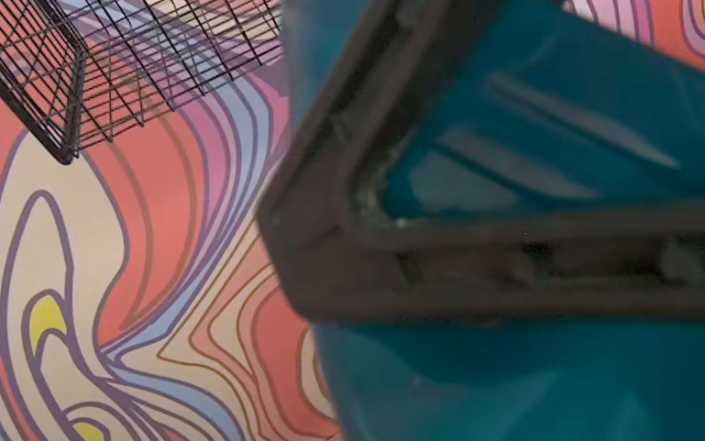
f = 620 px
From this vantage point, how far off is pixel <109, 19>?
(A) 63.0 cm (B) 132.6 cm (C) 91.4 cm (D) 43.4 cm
D
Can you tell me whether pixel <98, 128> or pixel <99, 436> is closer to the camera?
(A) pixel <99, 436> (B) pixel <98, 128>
B
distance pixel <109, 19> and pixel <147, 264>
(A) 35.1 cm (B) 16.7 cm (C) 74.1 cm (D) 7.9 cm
B
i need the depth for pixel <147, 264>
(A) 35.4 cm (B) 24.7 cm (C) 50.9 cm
C
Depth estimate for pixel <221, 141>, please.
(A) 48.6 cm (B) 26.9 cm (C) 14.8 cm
A
